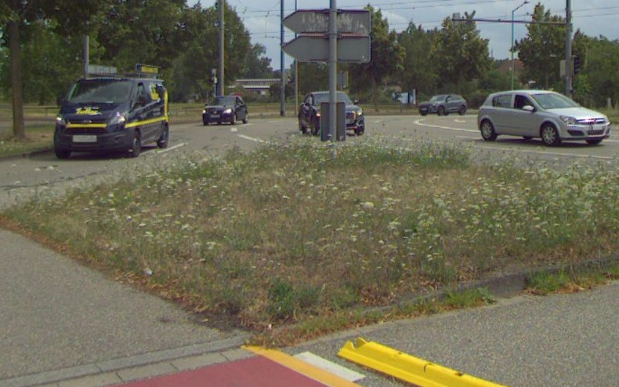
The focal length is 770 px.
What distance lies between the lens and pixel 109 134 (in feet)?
60.4

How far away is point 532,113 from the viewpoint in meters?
20.9

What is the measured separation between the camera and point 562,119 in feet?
67.3

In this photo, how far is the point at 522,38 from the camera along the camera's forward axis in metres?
74.8

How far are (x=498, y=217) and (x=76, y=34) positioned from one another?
28.3 metres

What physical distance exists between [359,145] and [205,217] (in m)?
6.21

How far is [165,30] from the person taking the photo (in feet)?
144

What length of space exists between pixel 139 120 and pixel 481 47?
59.4 meters

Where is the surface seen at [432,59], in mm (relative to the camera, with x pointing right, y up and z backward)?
(11821, 12466, -73458)

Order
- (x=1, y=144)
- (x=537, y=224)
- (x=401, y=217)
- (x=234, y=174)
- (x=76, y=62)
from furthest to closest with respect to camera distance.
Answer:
(x=76, y=62) > (x=1, y=144) > (x=234, y=174) > (x=401, y=217) > (x=537, y=224)

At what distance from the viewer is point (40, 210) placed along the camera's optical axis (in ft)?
28.3

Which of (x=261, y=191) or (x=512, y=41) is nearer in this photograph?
(x=261, y=191)

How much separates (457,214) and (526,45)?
237 ft

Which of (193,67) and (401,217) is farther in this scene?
(193,67)

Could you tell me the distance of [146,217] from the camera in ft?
26.8

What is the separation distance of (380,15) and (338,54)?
5439 cm

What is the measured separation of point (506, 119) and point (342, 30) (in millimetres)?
8717

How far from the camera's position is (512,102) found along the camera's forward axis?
21.6 m

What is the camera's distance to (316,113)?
49.6 ft

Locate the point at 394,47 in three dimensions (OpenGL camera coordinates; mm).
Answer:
(7320, 12134, -65833)

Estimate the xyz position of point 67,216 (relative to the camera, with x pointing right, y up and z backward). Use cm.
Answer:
(-259, -22, -834)

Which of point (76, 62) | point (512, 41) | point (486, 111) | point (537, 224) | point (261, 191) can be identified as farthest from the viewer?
point (512, 41)

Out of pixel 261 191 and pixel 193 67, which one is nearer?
pixel 261 191
